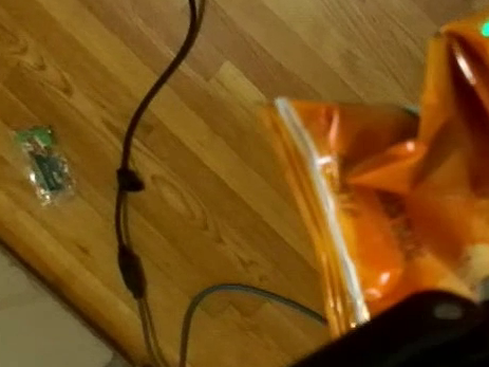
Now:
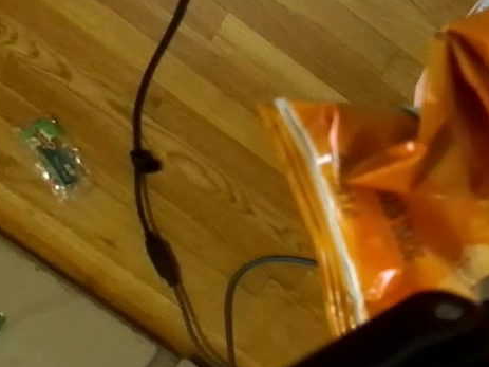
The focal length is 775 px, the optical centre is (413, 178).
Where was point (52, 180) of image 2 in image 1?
[38, 184]
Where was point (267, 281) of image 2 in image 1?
[226, 306]
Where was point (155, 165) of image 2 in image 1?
[138, 185]
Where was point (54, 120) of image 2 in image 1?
[50, 130]
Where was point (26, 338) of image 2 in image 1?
out of view
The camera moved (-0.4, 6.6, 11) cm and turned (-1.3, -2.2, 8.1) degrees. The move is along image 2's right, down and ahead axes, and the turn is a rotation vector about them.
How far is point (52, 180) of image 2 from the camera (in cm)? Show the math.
Same point in image 1: (38, 184)
Lens distortion: small
Corrected for the turn = (38, 184) rotated by (1.3, 2.2, -8.1) degrees = (77, 216)
Disparity in y = 216 - 180 = 36 px
Pixels from centre = 216 - 178 = 38 px
Depth = (focal length * move down - pixels from centre * move ahead) / disparity = (775 * 6.6 - 38 * 11) / 36 = (5115 - 418) / 36 = 4697 / 36 = 130.5 cm
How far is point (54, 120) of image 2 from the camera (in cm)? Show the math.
Same point in image 1: (50, 130)
Lens distortion: small
Corrected for the turn = (50, 130) rotated by (1.3, 2.2, -8.1) degrees = (81, 162)
Disparity in y = 162 - 120 = 42 px
Pixels from centre = 162 - 178 = -16 px
Depth = (focal length * move down - pixels from centre * move ahead) / disparity = (775 * 6.6 - (-16) * 11) / 42 = (5115 - (-176)) / 42 = 5291 / 42 = 126.0 cm
